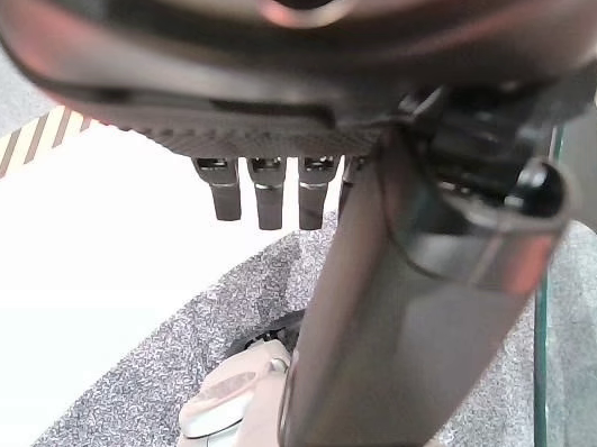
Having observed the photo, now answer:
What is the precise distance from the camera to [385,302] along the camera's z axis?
0.198ft

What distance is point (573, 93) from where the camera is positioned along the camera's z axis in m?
0.06

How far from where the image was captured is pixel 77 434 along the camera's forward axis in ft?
1.63

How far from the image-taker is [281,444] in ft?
0.34

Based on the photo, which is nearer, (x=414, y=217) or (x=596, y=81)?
(x=414, y=217)

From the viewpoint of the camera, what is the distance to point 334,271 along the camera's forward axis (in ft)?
0.24

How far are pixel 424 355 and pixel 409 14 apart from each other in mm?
57

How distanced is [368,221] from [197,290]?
507 mm

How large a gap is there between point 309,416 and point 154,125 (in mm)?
74

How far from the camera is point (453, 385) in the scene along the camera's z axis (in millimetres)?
69

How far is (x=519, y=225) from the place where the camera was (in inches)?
2.11

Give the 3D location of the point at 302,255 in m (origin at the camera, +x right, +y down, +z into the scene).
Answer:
(0.009, 0.057, 0.598)

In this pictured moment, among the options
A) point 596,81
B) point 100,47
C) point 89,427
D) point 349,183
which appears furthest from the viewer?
point 89,427

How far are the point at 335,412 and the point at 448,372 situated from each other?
0.089 ft

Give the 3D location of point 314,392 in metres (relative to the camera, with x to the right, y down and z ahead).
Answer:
(0.004, 0.040, 0.078)

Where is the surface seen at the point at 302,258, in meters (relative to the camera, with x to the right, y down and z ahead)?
(0.009, 0.063, 0.597)

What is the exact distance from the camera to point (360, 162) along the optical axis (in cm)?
9.6

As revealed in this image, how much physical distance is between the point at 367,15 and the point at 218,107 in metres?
0.03

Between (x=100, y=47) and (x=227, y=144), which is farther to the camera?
(x=227, y=144)

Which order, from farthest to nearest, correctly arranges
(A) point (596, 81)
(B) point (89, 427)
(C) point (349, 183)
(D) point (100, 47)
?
(B) point (89, 427), (C) point (349, 183), (A) point (596, 81), (D) point (100, 47)

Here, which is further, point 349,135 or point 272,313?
point 272,313

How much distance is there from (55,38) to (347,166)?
91mm

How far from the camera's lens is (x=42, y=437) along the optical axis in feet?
1.58
